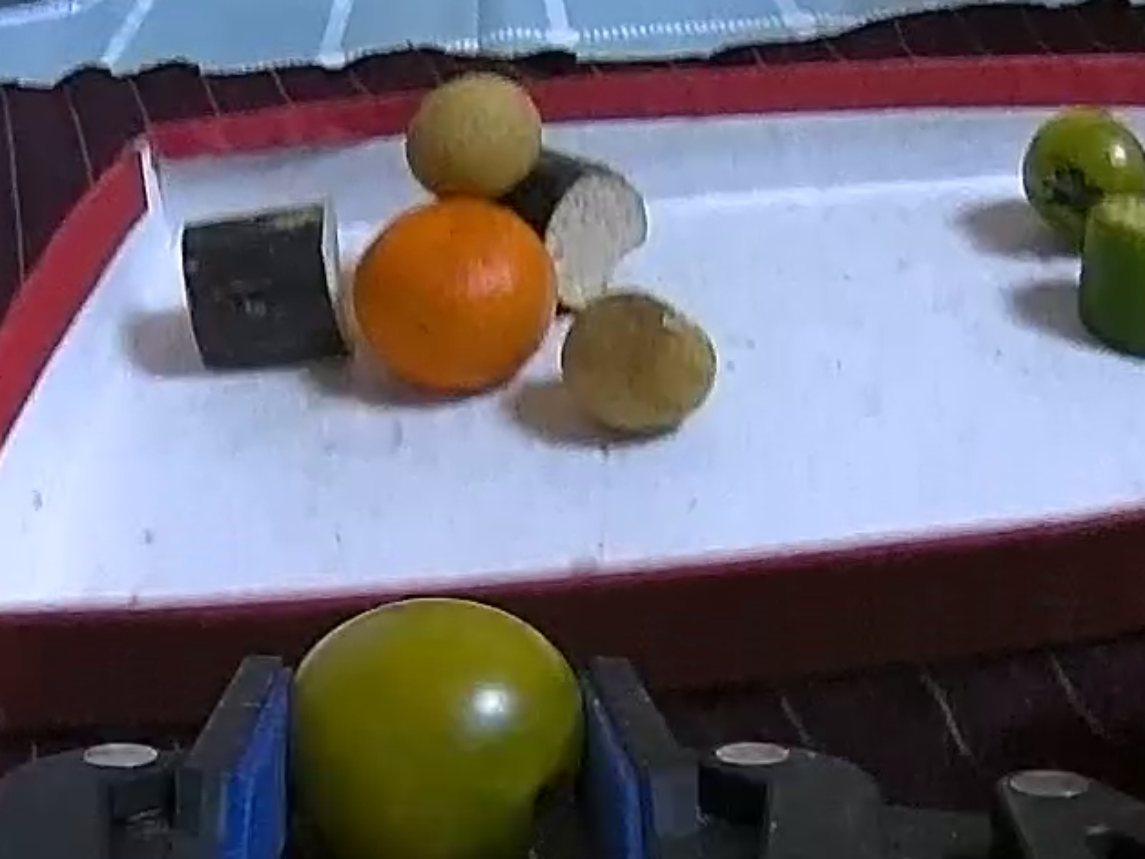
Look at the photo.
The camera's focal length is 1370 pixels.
Prompt: If the camera pans steadily, which direction, left or right, makes the red tray seen at (x=918, y=471) drop out of view soonest? Answer in JSON.
Response: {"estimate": "left"}

Prompt: Suppose we store range-from-camera for the yellow-green round fruit seen at (x=431, y=710) and the pale round fruit seen at (x=471, y=141). Which gets the minimum of the two ranges, the yellow-green round fruit seen at (x=431, y=710) or the pale round fruit seen at (x=471, y=141)? Answer in JSON.
Response: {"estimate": "the yellow-green round fruit"}

Prompt: Which direction should the pale round fruit seen at (x=471, y=141) be pushed, away from the camera or toward the camera, so it ends up the same distance from the lens as the yellow-green round fruit seen at (x=431, y=710)? Answer in JSON.
Response: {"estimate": "toward the camera"}

